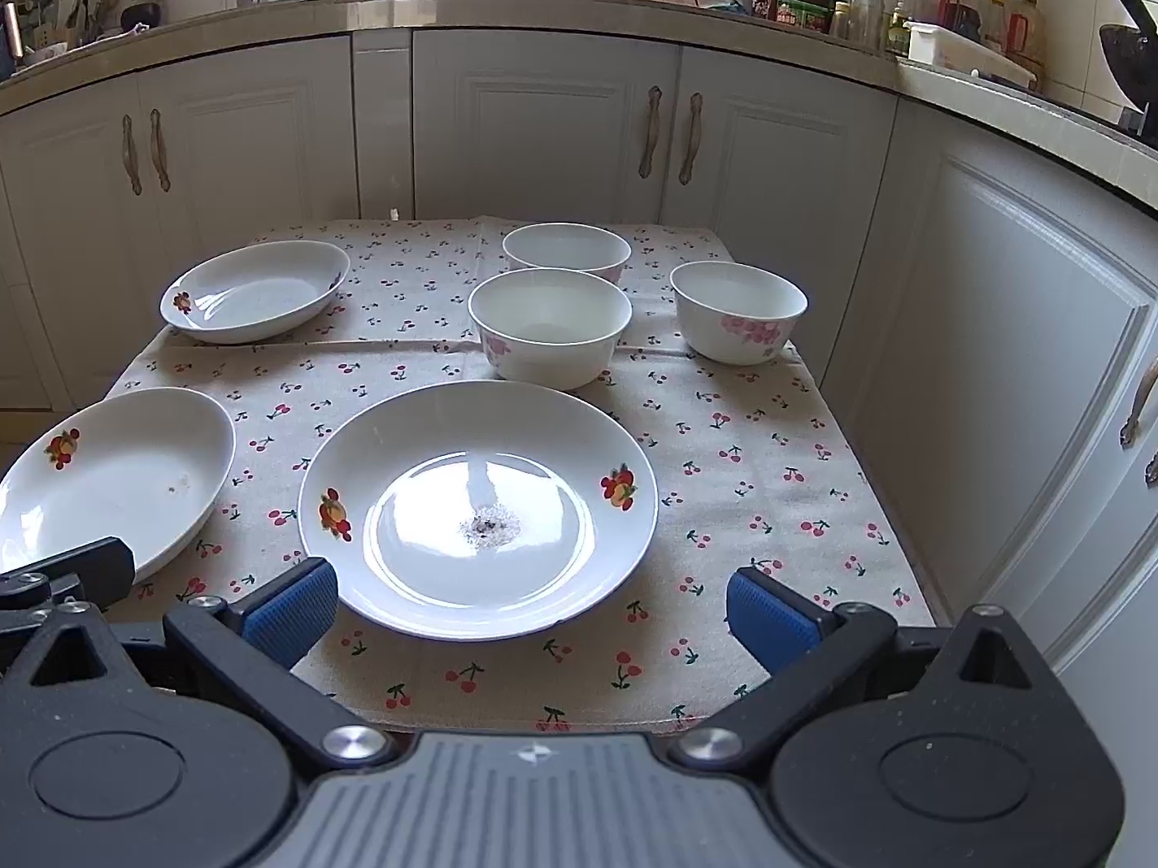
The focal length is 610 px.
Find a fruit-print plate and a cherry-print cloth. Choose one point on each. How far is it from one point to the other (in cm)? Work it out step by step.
Fruit-print plate: pixel (466, 509), depth ~ 32.8 cm
Cherry-print cloth: pixel (759, 477), depth ~ 35.8 cm
Difference in the image plane ~ 17.8 cm
Depth difference = 35.8 - 32.8 = 3.0 cm
Straight-line distance = sqrt(difference in the image plane**2 + depth difference**2) = sqrt(17.8**2 + 3.0**2) = 18.1 cm
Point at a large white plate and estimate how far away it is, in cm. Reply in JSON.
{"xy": [250, 293], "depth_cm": 53.2}
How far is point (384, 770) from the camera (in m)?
0.051
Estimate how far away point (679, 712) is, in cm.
23.8
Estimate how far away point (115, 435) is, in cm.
35.1
